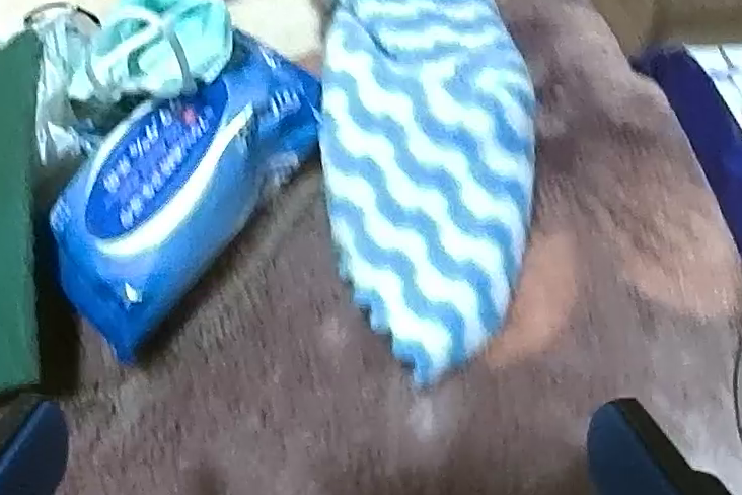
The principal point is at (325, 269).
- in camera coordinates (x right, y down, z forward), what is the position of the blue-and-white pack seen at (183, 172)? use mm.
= (-44, -20, 197)
